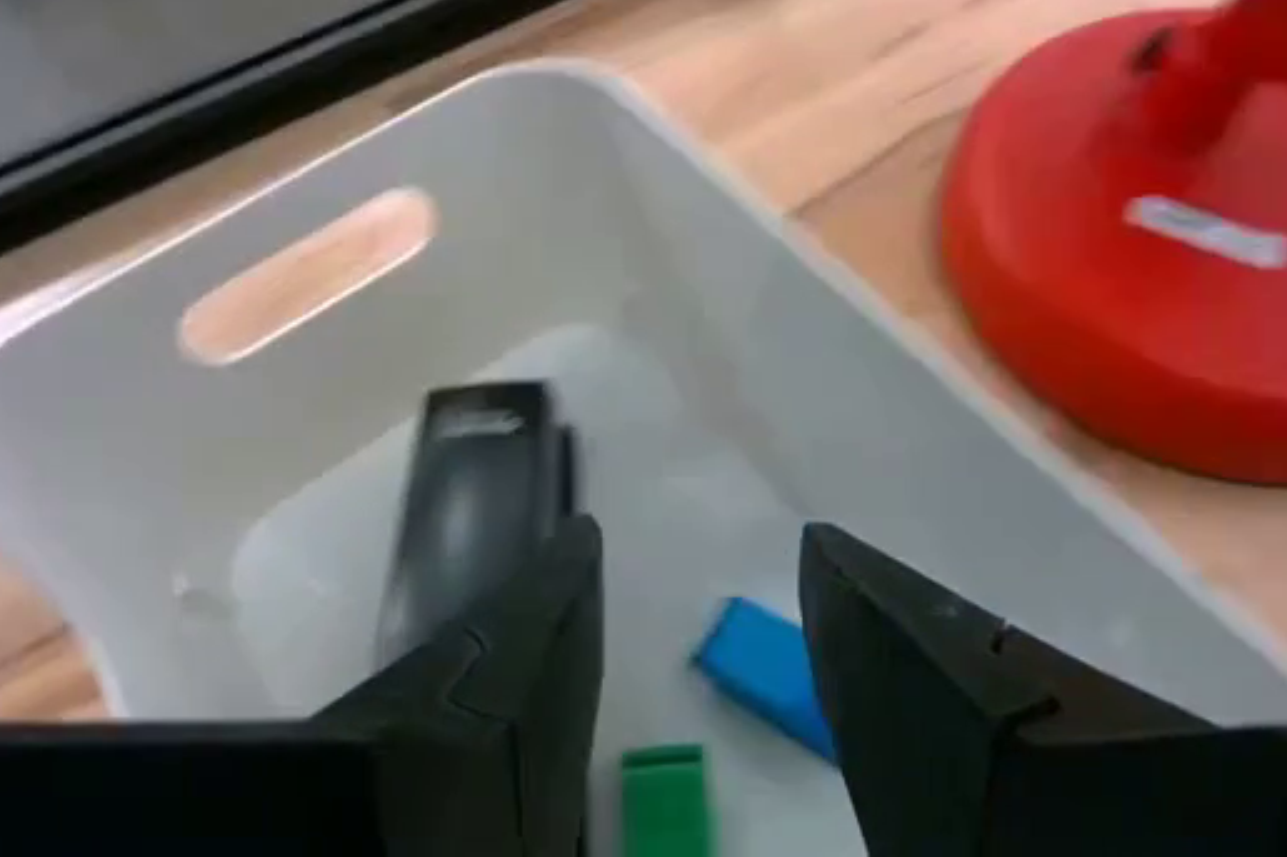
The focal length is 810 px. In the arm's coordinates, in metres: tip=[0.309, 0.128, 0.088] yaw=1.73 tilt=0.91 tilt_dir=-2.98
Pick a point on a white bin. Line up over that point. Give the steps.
White bin: pixel (121, 383)
Spot straight below the gripper: (679, 694)
Gap right in the picture: about -0.104 m
Gap up in the picture: about 0.042 m
Picture right, in the arm's axes = (cos(yaw), sin(yaw)) = (cos(1.73), sin(1.73)) = (-0.159, 0.987)
Picture up, in the arm's axes = (-sin(yaw), cos(yaw)) = (-0.987, -0.159)
Move = gap right * picture right + gap up * picture up = -0.104 * (-0.159, 0.987) + 0.042 * (-0.987, -0.159) = (-0.025, -0.109) m
Goal = tip + move = (0.309, 0.128) + (-0.025, -0.109) = (0.284, 0.019) m
Distance to move = sqrt((-0.025)^2 + (-0.109)^2) = 0.112 m
Lined up to begin with (within 0.02 m)? 0.112 >= 0.02, so no
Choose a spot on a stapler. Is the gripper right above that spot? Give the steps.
Stapler: pixel (473, 495)
Spot straight below the gripper: (679, 694)
Gap right in the picture: about -0.041 m
Gap up in the picture: about 0.029 m
Picture right, in the arm's axes = (cos(yaw), sin(yaw)) = (cos(1.73), sin(1.73)) = (-0.159, 0.987)
Picture up, in the arm's axes = (-sin(yaw), cos(yaw)) = (-0.987, -0.159)
Move = gap right * picture right + gap up * picture up = -0.041 * (-0.159, 0.987) + 0.029 * (-0.987, -0.159) = (-0.022, -0.045) m
Goal = tip + move = (0.309, 0.128) + (-0.022, -0.045) = (0.287, 0.083) m
Distance to move = sqrt((-0.022)^2 + (-0.045)^2) = 0.050 m
Lined up (within 0.02 m)? 0.050 >= 0.02, so no
